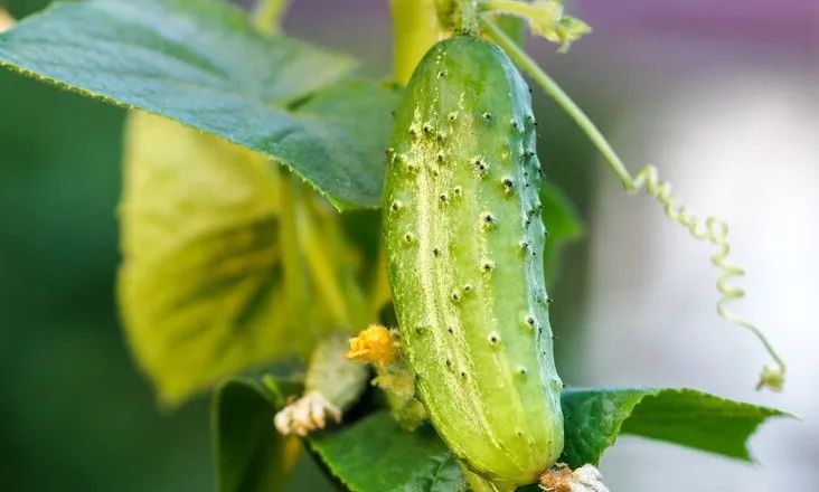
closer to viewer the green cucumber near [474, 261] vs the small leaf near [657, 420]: green cucumber
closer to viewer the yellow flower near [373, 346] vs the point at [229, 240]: yellow flower near [373, 346]
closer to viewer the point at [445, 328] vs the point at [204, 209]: point at [445, 328]
